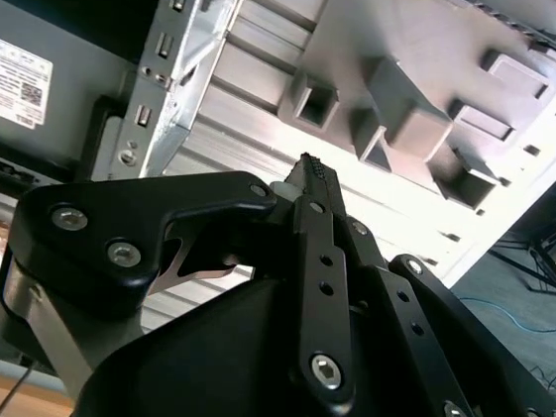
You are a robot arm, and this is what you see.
Between the point at (438,238) and the point at (297,218), the one that comes first in depth is the point at (297,218).
The difference in camera distance, the point at (165,150) minus the point at (48,287), is 0.25 meters.
The depth at the point at (51,317) is 0.07 meters.
The range from the camera to the point at (17,345) is 0.09 meters.
Along the camera's viewing axis, the point at (49,218) is 0.07 meters out.
From the point at (17,345) to the point at (438,238) it is 0.42 meters.
